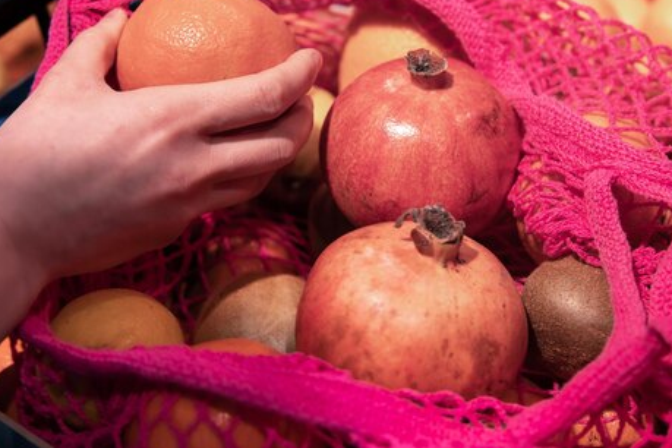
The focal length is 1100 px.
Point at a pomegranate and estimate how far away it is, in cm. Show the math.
Pixel: (415, 308)
Endpoints: (309, 284), (526, 334)
Apparent span = √((526 - 309)² + (334 - 284)²) = 223 px
Actual span ≈ 8.5 cm
Distance from the camera = focal length × actual span / apparent span = 1100 × 8.5 / 223 = 41.9 cm
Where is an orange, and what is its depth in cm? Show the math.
Pixel: (199, 37)
Endpoints: (117, 49), (287, 27)
Apparent span = √((287 - 117)² + (49 - 27)²) = 171 px
Actual span ≈ 7.3 cm
Distance from the camera = focal length × actual span / apparent span = 1100 × 7.3 / 171 = 47.0 cm
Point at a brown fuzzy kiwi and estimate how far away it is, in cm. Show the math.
Pixel: (567, 315)
Endpoints: (562, 381), (570, 256)
Apparent span = √((570 - 562)² + (381 - 256)²) = 125 px
Actual span ≈ 5.2 cm
Distance from the camera = focal length × actual span / apparent span = 1100 × 5.2 / 125 = 45.8 cm
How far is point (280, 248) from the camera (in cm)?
53.8
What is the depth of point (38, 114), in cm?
43.4
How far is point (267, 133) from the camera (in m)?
0.465
